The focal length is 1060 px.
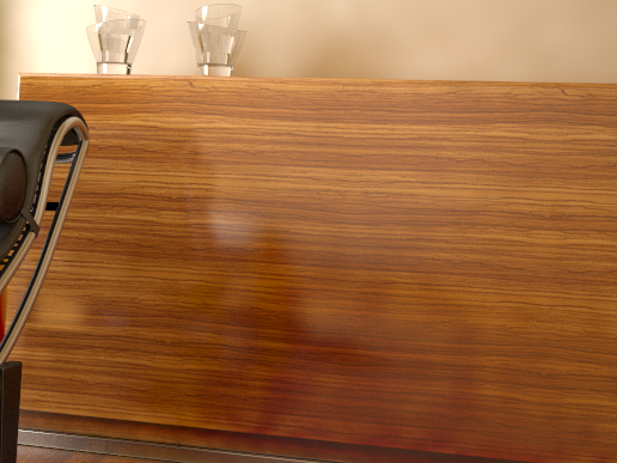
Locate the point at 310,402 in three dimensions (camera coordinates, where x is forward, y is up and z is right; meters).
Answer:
(2.44, -0.38, 0.00)

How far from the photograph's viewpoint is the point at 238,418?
2471 millimetres

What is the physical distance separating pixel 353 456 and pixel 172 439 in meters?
0.42

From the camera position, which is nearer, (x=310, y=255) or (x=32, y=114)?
(x=32, y=114)

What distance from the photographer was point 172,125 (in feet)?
8.09

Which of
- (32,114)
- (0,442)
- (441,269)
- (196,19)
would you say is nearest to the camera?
(0,442)

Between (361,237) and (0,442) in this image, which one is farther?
(361,237)

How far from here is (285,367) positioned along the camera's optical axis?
245cm

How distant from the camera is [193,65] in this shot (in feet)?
9.52

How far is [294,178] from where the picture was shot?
7.96ft

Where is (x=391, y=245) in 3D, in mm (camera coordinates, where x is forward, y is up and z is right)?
(2399, -29, 182)

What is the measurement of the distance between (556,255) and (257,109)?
728 mm

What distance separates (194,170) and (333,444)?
0.69 m

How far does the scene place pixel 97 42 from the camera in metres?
2.59

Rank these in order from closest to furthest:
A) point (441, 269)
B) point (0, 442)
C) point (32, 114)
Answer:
point (0, 442)
point (32, 114)
point (441, 269)

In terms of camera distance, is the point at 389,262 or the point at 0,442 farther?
the point at 389,262

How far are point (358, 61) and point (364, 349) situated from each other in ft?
2.70

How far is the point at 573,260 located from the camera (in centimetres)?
234

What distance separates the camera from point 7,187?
1757 mm

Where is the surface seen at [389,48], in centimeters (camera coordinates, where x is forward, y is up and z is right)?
(282, 49, 22)

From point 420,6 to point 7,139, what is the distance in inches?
51.7

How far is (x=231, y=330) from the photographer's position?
8.08 ft

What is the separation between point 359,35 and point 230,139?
59 centimetres
